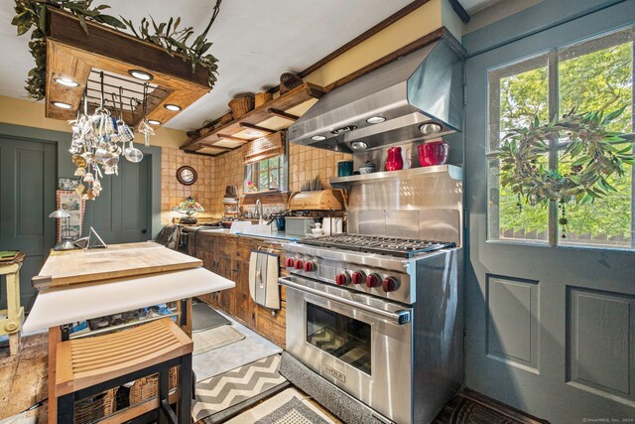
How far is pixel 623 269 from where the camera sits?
136cm

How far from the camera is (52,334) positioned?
4.11ft

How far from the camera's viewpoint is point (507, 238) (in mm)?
1771

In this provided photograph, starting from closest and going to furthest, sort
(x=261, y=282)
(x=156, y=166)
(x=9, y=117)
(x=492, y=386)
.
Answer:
1. (x=492, y=386)
2. (x=261, y=282)
3. (x=9, y=117)
4. (x=156, y=166)

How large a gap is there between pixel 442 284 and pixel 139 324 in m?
1.87

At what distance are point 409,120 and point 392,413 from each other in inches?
68.0

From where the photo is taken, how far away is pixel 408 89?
149cm

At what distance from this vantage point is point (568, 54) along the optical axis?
5.16ft

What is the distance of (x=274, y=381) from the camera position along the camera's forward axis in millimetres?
2006

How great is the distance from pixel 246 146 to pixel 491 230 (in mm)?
3418

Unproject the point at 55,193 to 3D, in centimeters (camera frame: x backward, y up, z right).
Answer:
(-361, 25, -341)

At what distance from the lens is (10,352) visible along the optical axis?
2.40m

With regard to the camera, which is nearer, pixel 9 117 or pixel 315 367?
pixel 315 367

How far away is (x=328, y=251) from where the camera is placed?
1.76 meters

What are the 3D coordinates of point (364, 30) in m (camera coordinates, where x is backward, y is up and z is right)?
(-2.09, 1.37, 0.35)

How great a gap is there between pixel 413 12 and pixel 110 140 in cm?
249

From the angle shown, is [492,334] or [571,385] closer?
[571,385]

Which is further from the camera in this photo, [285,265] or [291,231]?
[291,231]

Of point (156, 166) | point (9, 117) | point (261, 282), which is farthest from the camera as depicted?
point (156, 166)

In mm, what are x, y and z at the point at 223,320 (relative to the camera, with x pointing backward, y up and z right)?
(-3152, -1228, -1064)

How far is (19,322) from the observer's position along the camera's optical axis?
2.47 metres

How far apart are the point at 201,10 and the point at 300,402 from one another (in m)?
2.70

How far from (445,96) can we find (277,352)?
7.77 ft
